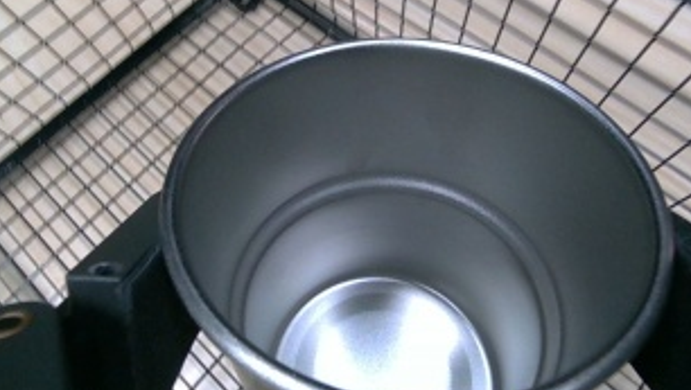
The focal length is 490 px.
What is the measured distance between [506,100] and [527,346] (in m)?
0.051

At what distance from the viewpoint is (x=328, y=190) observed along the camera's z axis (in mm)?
113

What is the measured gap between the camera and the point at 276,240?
0.358ft

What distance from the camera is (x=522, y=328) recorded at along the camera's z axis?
10.4cm

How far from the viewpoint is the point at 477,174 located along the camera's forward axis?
103 mm

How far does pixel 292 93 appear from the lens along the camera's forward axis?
90 mm

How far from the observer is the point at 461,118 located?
0.096m

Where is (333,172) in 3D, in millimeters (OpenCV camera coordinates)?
(-3, -5, 109)

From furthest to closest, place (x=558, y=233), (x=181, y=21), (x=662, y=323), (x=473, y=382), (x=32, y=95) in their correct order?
(x=181, y=21)
(x=32, y=95)
(x=473, y=382)
(x=558, y=233)
(x=662, y=323)

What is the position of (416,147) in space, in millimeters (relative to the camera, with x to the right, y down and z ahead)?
(15, -10, 105)

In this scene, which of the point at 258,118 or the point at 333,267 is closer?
the point at 258,118

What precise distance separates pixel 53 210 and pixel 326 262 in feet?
0.473

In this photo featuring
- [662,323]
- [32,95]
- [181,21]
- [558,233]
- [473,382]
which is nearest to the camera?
[662,323]

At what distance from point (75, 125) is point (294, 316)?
157mm

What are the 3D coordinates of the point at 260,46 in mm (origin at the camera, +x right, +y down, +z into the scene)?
(-40, -71, 229)

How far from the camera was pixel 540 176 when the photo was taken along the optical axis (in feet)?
0.301

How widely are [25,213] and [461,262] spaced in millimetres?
186

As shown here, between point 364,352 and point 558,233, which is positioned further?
point 364,352

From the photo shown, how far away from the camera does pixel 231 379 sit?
0.181 meters

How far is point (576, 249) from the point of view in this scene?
0.087 m

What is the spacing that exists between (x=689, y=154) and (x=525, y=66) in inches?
6.26

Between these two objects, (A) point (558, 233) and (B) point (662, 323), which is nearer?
(B) point (662, 323)

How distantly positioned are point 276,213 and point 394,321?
0.149 ft
